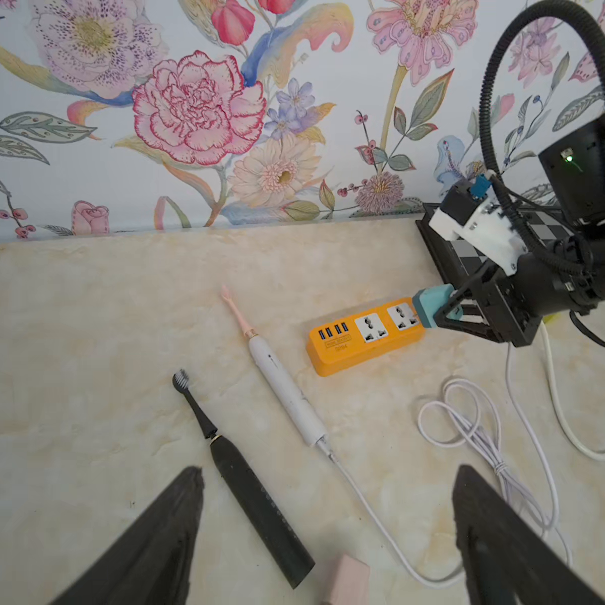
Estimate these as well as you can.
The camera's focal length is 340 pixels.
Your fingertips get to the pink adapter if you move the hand 1 cm right, 22 cm down and 8 cm forward.
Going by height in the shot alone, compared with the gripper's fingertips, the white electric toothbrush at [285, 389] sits higher.
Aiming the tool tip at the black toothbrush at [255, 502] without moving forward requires 7 cm left and 20 cm down.
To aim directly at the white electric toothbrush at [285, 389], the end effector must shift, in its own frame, down.
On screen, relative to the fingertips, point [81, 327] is higher.
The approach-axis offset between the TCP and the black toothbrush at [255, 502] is 13 cm.
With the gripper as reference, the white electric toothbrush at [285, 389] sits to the left.
